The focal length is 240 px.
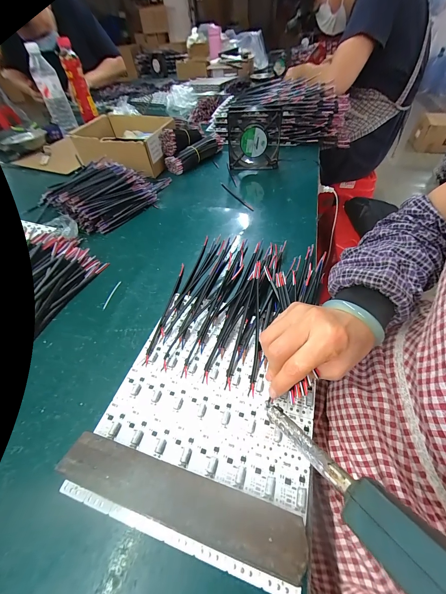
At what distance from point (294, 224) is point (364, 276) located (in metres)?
0.223

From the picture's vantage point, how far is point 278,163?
60.1 centimetres

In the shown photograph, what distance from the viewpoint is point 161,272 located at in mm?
389

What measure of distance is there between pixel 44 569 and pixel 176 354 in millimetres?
190

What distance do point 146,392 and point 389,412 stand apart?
0.829 ft

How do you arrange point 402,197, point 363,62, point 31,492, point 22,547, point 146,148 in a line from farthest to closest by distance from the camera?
point 402,197 > point 363,62 > point 146,148 > point 31,492 > point 22,547

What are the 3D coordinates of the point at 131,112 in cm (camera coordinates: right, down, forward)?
(-41.8, -84.2, 111.3)

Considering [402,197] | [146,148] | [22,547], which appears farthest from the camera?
[402,197]

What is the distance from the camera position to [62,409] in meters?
0.255

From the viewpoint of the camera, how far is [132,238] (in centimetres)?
45.9

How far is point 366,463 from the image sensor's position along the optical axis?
23.9 cm

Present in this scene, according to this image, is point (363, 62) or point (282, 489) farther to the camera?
point (363, 62)

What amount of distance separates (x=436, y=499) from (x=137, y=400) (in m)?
0.288

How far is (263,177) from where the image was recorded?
61.0 cm

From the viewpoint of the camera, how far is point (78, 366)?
0.288 meters

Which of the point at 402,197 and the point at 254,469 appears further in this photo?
the point at 402,197

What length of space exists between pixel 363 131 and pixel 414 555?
3.910 feet

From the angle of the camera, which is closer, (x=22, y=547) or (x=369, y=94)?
(x=22, y=547)

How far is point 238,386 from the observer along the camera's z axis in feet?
0.833

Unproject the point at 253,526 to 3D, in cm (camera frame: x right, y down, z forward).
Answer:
(2.2, 16.6, 16.9)

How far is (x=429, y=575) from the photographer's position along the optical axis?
9.9 cm

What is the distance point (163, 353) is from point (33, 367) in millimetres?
161

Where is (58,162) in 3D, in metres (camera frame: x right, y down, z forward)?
(-0.506, -0.413, 0.751)
